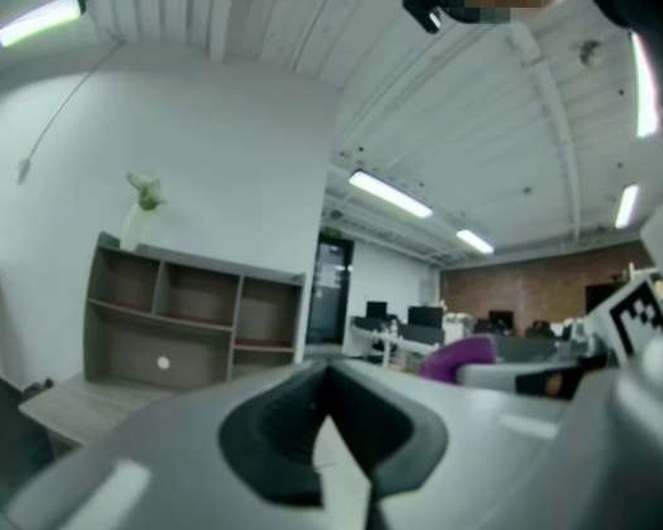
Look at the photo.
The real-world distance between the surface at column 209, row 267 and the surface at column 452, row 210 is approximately 3.37 m.
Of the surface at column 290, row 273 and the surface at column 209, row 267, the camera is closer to the surface at column 209, row 267.
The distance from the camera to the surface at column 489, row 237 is 3.39 m.
